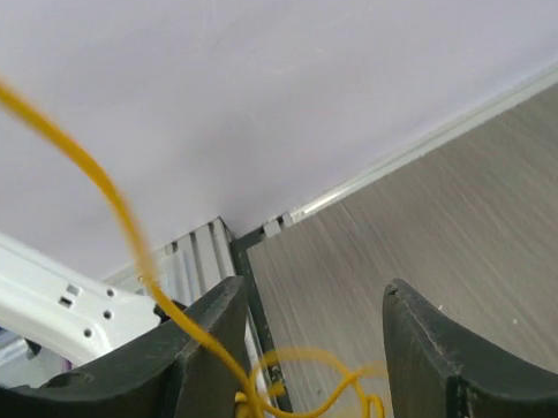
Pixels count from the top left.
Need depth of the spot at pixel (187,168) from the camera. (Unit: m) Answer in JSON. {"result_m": 0.678}
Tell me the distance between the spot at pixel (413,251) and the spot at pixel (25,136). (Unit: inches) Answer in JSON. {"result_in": 18.2}
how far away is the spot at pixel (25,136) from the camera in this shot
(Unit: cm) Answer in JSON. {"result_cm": 60.3}
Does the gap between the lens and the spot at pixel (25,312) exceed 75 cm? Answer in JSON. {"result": false}
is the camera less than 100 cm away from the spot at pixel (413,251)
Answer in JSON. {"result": true}
